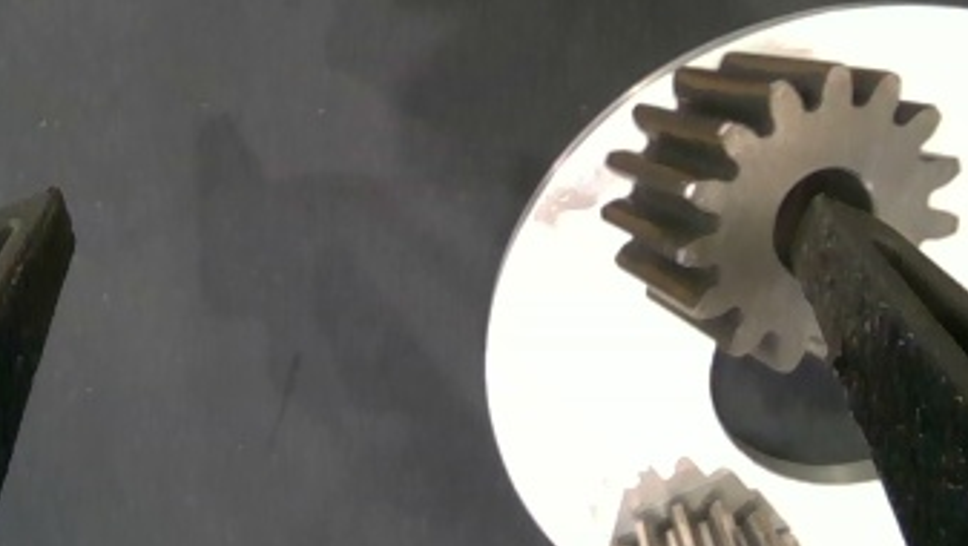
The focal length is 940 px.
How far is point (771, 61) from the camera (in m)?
0.133
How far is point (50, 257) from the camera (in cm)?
12.0
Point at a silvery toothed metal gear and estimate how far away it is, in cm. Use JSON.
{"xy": [785, 130], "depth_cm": 11.3}
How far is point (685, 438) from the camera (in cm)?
18.7
